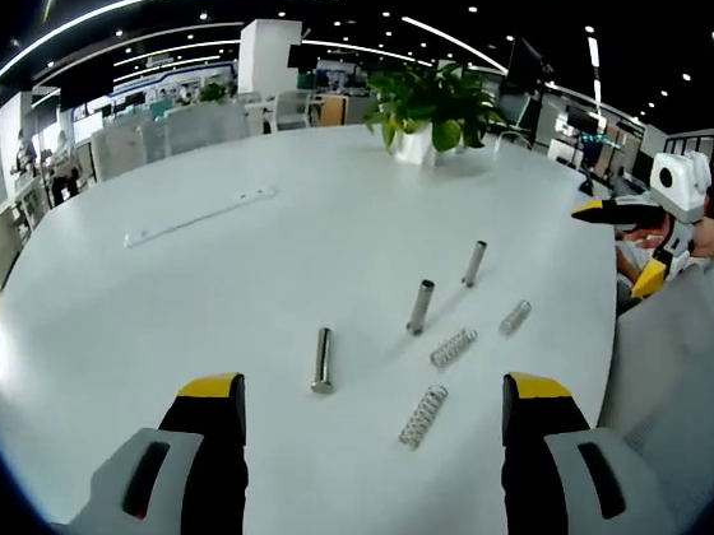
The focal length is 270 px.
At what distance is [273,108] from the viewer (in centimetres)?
250.4

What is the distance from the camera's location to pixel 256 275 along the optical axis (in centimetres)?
29.3

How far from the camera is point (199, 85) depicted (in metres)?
4.094

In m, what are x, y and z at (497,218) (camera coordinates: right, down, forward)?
(0.266, -0.092, 0.456)

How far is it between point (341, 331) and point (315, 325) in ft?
0.081

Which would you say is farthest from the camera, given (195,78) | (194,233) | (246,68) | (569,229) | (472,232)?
(195,78)

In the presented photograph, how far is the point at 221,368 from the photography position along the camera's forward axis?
19.7cm

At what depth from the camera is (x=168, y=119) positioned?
717mm

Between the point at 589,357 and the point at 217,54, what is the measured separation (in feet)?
22.959

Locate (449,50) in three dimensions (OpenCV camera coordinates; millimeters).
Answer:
(2025, -4893, 4332)

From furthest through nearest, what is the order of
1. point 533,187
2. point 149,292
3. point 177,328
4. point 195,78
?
point 195,78 → point 533,187 → point 149,292 → point 177,328

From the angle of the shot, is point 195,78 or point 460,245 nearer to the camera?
point 460,245

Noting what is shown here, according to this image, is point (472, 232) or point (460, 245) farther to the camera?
point (472, 232)

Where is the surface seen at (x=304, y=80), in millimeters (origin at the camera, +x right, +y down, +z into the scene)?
(-769, -2598, 3063)

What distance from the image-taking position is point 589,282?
316 mm

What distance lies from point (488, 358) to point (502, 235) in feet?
0.864

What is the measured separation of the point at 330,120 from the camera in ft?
12.623

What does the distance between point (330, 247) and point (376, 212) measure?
4.95 inches

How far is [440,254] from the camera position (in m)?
0.347

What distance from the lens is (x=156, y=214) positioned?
39.9 cm

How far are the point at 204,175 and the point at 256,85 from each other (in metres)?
4.611

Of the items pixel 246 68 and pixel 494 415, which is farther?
pixel 246 68

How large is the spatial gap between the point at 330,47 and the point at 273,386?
21.728 ft
